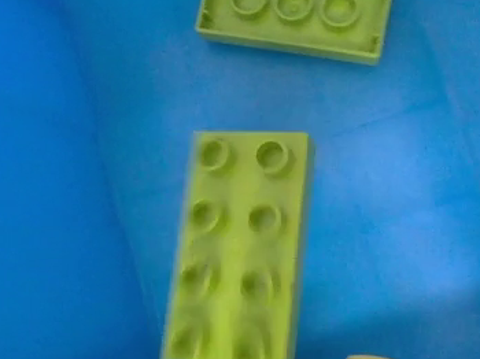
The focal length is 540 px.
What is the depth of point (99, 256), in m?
0.177
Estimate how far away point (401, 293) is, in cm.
18.0
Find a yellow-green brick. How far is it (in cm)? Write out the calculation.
Location: (232, 315)
Opposite edges: (176, 258), (301, 267)
Apparent size = sqrt((301 - 176)^2 + (267 - 258)^2) = 125 px
True size: about 3.3 cm
Depth = focal length * true size / apparent size = 540 * 3.3 / 125 = 14.3 cm
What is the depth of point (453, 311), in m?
0.176
